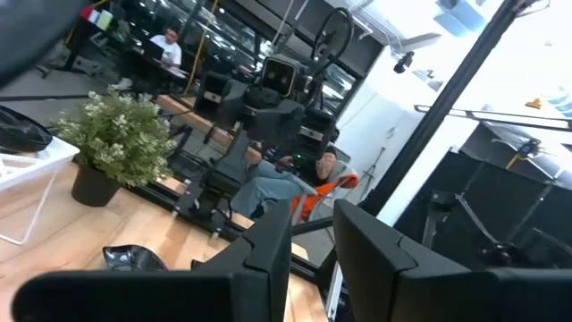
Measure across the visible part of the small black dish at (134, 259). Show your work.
True size ≈ 8.0 cm
Edges: (104, 257), (158, 257)
Size in pixels = 158 − 104 = 54 px
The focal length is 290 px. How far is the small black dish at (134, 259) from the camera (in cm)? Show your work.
Distance from the camera = focal length × true size ÷ size in pixels = 290 × 8.0 ÷ 54 = 43.0 cm
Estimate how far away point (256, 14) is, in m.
4.165
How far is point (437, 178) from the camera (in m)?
2.829
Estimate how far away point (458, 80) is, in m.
0.685
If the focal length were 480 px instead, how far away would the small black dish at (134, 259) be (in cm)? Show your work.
Distance from the camera = focal length × true size ÷ size in pixels = 480 × 8.0 ÷ 54 = 71.1 cm
